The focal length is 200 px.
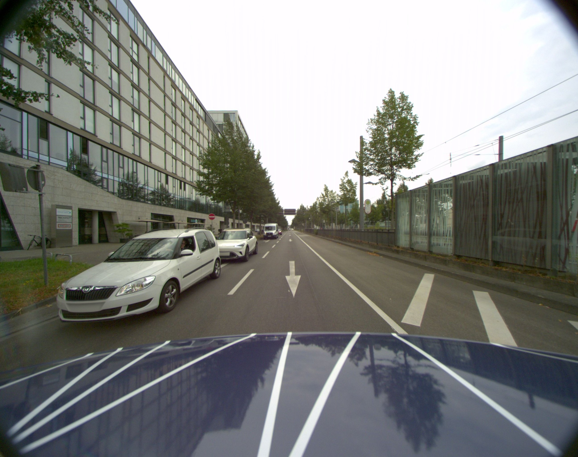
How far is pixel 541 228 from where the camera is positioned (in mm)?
4397

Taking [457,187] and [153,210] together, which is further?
[153,210]

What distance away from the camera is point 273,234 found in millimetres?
29987

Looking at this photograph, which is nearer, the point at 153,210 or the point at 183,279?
the point at 183,279

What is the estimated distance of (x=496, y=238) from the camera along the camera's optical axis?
5.29 m

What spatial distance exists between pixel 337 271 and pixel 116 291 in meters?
6.26

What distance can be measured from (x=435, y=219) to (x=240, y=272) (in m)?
7.62

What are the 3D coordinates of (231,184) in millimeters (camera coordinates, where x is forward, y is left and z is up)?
(18587, 5368, 4263)

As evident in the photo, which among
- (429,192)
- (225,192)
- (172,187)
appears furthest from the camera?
(172,187)

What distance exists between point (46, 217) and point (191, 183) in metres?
24.4

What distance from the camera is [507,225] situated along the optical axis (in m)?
5.05

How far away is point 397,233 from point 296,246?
964 cm

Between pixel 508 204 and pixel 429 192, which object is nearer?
pixel 508 204

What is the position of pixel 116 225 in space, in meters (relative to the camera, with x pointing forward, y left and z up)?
(21.30, 18.25, 0.55)

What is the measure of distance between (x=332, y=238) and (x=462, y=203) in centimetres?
1858

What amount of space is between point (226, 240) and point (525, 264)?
11.2 metres

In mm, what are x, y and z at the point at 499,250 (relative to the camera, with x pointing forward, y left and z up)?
(5173, -5346, -502)

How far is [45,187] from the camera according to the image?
51.6 feet

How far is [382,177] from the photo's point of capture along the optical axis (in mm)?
11618

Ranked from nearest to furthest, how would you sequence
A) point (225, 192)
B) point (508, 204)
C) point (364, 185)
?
point (508, 204) < point (364, 185) < point (225, 192)

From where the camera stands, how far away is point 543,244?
4.34m

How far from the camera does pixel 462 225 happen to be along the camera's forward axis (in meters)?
6.38

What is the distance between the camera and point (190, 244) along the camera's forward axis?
5.22 meters
